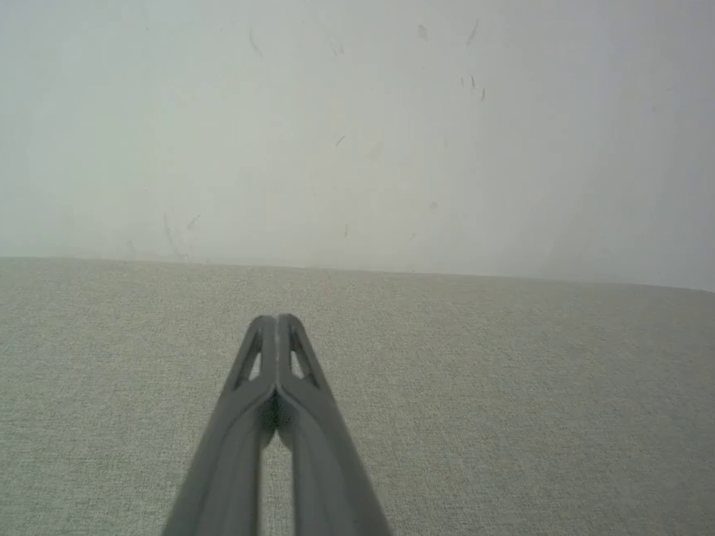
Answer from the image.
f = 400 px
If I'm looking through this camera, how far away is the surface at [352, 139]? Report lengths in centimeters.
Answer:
53.9cm.
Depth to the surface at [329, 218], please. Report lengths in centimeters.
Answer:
59.2cm.
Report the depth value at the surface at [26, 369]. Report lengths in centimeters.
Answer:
24.7cm.
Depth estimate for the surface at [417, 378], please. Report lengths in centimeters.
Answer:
29.3cm.
